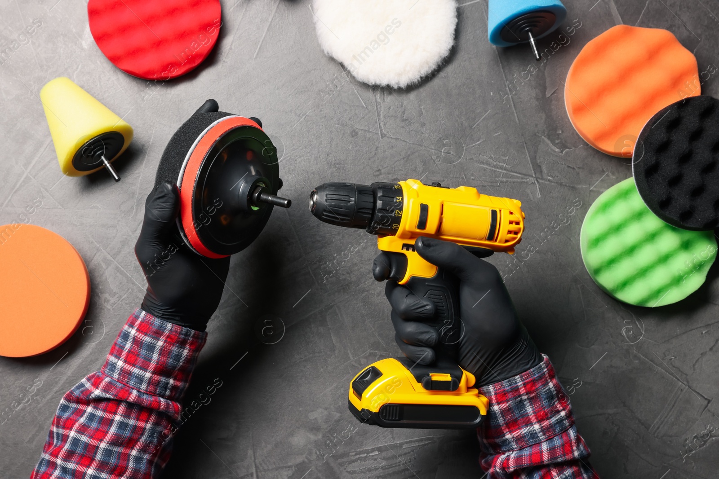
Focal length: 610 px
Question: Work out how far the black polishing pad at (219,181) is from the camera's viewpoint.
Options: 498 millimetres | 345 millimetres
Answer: 498 millimetres

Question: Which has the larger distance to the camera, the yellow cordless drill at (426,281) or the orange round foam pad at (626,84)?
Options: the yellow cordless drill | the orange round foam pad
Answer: the orange round foam pad

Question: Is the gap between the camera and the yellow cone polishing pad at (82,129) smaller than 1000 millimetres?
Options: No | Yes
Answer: Yes

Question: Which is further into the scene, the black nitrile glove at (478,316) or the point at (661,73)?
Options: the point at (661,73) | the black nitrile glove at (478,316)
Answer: the point at (661,73)

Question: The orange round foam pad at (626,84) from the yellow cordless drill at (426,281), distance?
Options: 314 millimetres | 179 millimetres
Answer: 314 millimetres

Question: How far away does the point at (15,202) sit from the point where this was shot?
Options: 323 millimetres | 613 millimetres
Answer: 613 millimetres

